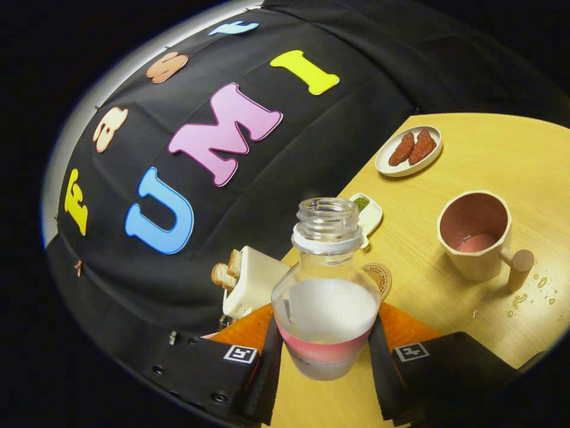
measured depth of the small white dish near (368, 214) ... 41 cm
measured depth of the oval plate near (409, 153) ... 42 cm
measured depth of point (322, 232) ... 8 cm
measured depth of the beige cup near (475, 235) ... 17 cm
measured depth of point (293, 159) ... 66 cm
measured depth of the round cork coaster near (381, 278) ... 28 cm
the white toaster near (250, 280) distance to camera ... 34 cm
